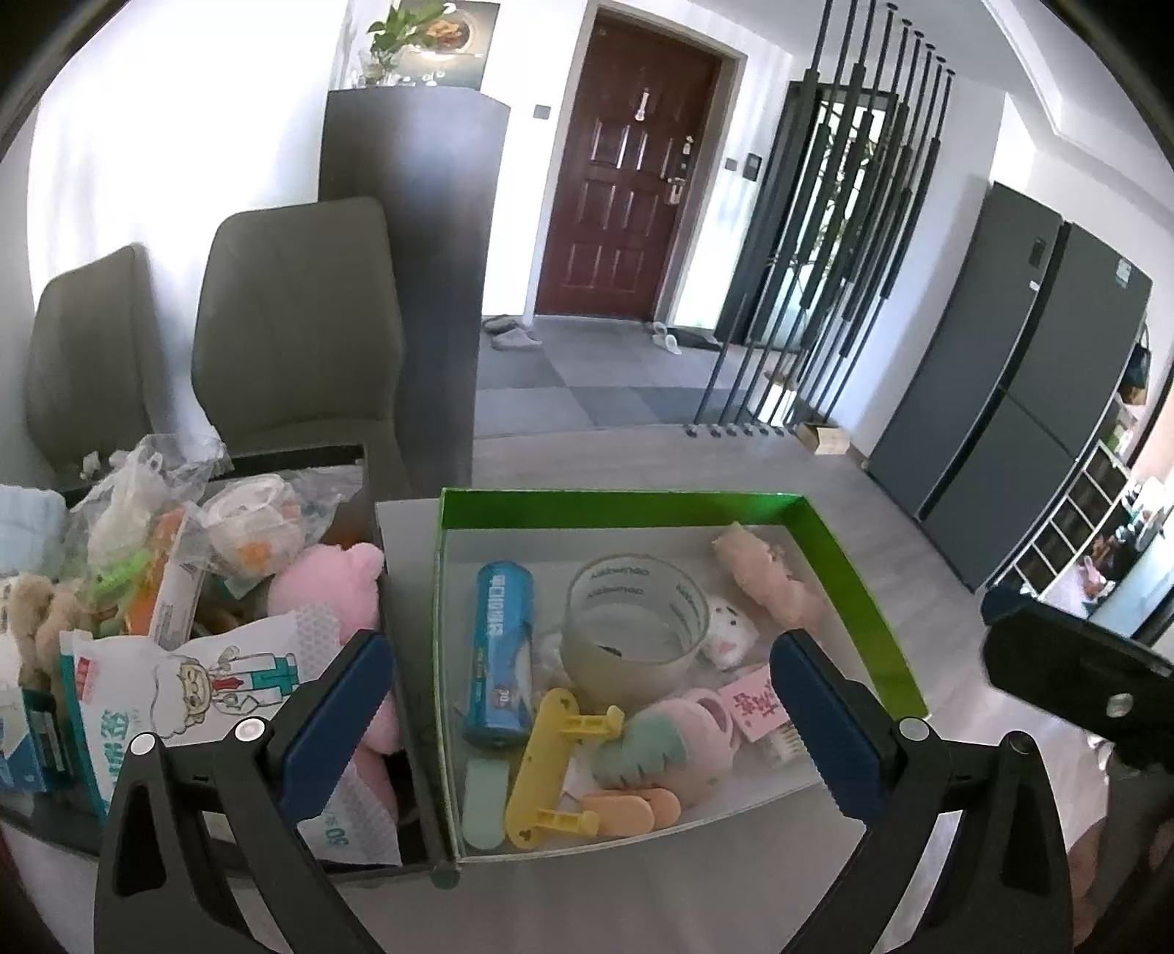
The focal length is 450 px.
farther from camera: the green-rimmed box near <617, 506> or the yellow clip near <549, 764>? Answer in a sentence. I think the green-rimmed box.
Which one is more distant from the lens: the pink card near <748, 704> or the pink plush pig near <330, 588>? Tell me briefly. Looks like the pink card.
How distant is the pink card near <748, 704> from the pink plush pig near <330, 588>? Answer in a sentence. It's about 22.2cm.
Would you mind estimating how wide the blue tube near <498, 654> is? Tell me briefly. 3.2cm or so.
